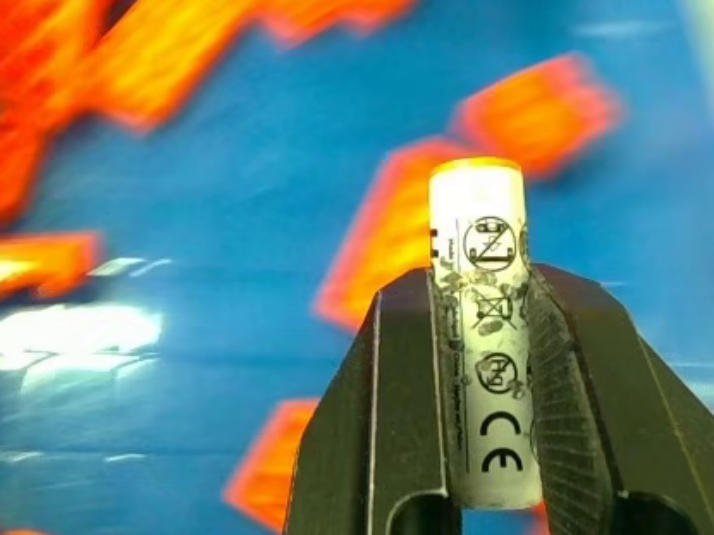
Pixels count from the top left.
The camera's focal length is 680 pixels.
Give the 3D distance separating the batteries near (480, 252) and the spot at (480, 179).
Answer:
around 1.0 centimeters
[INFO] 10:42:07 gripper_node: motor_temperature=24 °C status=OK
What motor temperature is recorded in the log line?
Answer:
The recorded motor temperature is 24 °C.
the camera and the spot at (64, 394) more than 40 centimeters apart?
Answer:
no
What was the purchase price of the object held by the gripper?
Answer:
The photo cannot show this.
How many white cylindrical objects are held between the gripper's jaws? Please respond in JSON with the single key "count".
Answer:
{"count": 1}
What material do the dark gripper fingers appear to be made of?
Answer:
Black plastic or rubber
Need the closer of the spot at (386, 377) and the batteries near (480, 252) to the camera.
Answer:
the spot at (386, 377)
